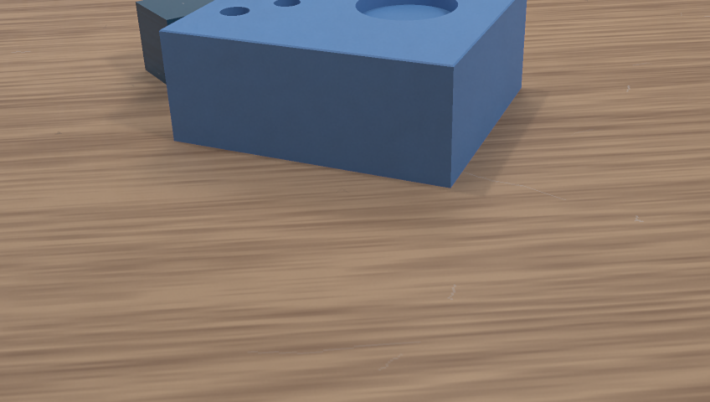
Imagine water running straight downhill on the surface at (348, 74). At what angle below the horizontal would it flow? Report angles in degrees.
90 degrees

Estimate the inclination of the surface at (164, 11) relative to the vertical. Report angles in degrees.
90 degrees

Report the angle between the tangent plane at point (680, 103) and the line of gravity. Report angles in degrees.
90 degrees

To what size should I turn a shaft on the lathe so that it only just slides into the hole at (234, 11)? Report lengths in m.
0.012 m

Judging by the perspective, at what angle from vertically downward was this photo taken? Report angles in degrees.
61 degrees

